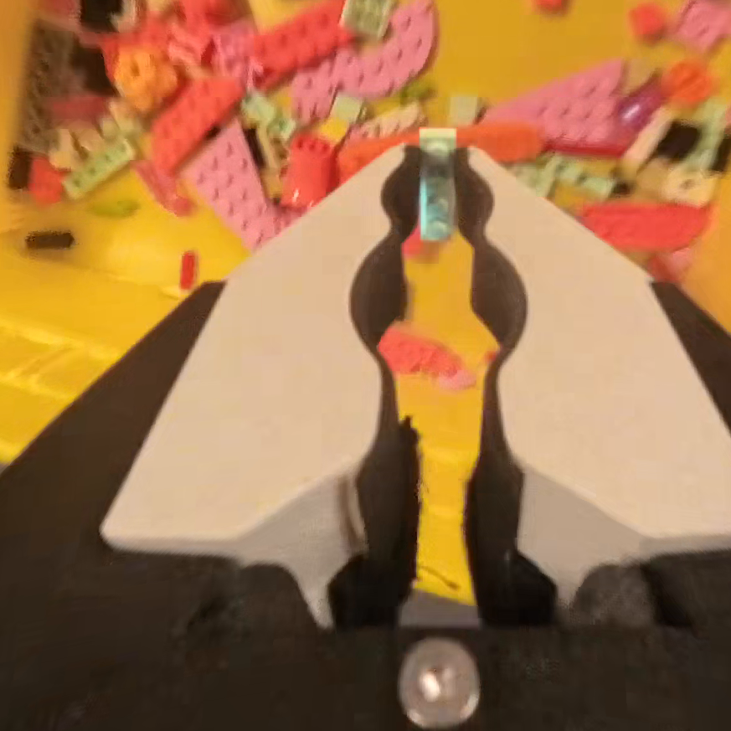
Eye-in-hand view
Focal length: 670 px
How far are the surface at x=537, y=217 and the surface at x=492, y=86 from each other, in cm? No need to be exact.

About 14 centimeters.

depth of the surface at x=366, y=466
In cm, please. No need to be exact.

It's about 7 centimeters away.

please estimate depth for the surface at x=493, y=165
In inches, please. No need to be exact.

5 inches, roughly.

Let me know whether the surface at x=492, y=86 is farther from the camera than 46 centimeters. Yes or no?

no

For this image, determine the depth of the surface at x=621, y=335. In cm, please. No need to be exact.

Its depth is about 8 centimeters.

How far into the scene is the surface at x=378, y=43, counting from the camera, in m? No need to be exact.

I'd estimate 0.23 meters.

